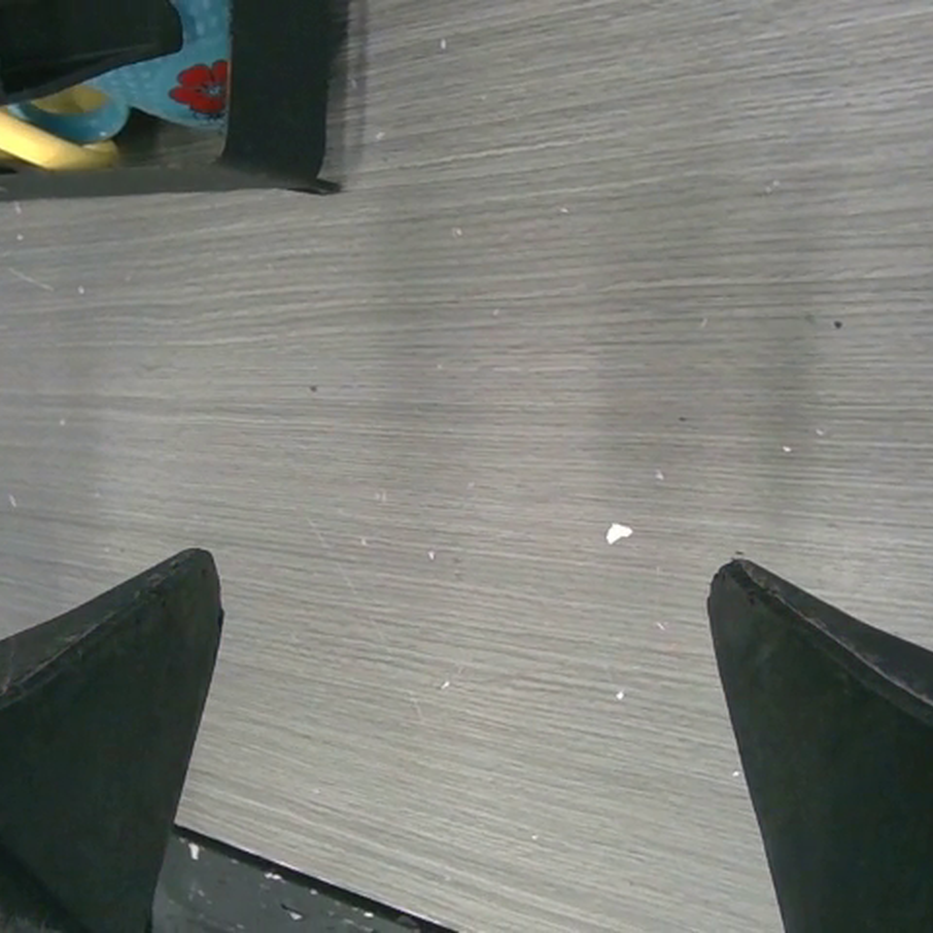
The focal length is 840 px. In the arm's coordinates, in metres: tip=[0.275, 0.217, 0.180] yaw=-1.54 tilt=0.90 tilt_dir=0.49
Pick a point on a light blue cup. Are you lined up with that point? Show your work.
Light blue cup: pixel (177, 86)
Going straight down, the gripper lands at: (701, 487)
Gap right in the image: about -0.167 m
Gap up in the image: about 0.141 m
Image right, in the arm's axes = (cos(yaw), sin(yaw)) = (cos(-1.54), sin(-1.54)) = (0.031, -1.000)
Image up, in the arm's axes = (-sin(yaw), cos(yaw)) = (1.000, 0.031)
Move = gap right * image right + gap up * image up = -0.167 * (0.031, -1.000) + 0.141 * (1.000, 0.031) = (0.136, 0.171) m
Target = tip + move = (0.275, 0.217) + (0.136, 0.171) = (0.411, 0.388) m
Length of the move = sqrt(0.136^2 + 0.171^2) = 0.218 m
Lined up (within 0.02 m)? 0.218 >= 0.02, so no
